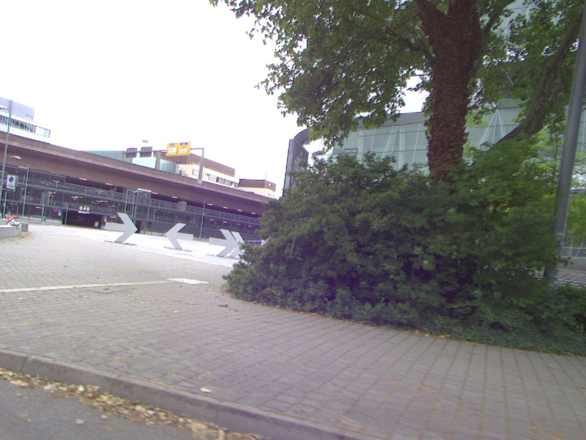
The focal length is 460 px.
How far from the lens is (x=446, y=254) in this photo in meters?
9.65

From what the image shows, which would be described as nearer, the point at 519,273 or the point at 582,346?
the point at 582,346

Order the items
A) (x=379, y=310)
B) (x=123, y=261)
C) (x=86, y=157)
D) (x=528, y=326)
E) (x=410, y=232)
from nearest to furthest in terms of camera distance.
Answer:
(x=379, y=310) < (x=528, y=326) < (x=410, y=232) < (x=123, y=261) < (x=86, y=157)

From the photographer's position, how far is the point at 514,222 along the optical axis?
10212mm

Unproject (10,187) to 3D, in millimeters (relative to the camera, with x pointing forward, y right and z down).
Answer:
(34829, -22506, -2508)

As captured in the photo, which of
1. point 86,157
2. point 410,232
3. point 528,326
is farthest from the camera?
point 86,157

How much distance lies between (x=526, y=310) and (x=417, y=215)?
298 centimetres

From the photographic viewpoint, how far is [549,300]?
1061 centimetres

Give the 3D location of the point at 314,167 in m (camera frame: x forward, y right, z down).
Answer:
(12.21, 0.51, -1.31)

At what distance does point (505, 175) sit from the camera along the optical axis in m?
10.7

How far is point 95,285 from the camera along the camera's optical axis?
369 inches

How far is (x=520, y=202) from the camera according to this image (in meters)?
10.8

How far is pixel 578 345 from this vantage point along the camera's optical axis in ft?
31.2

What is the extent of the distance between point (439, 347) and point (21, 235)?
22569 millimetres

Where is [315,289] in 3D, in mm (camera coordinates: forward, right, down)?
(9505, 424, 1376)

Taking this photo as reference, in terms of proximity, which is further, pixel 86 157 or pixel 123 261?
pixel 86 157

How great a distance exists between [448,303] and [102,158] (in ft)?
249

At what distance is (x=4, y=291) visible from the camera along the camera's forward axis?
7432 millimetres

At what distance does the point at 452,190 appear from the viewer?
38.7 ft

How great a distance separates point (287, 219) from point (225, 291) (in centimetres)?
254

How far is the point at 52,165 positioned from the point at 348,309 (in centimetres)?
7654

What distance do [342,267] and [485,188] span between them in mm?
3492
